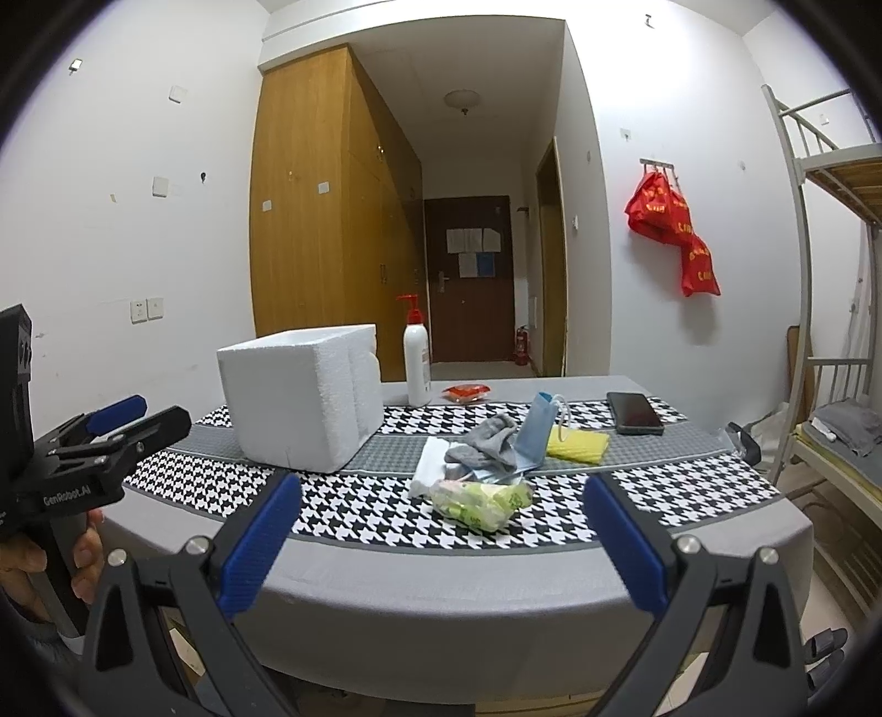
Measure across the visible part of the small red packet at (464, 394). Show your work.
Actual span ≈ 8.9 cm
Opposite edges: (442, 394), (487, 394)
Apparent span = 487 − 442 = 45 px
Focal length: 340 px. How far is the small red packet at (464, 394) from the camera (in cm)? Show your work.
Distance = focal length × actual span / apparent span = 340 × 8.9 / 45 = 67.2 cm
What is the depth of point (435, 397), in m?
0.661
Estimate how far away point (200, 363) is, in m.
1.279
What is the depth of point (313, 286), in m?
1.624
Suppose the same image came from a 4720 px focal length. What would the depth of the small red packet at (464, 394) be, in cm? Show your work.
Distance = focal length × actual span / apparent span = 4720 × 8.9 / 45 = 933.5 cm
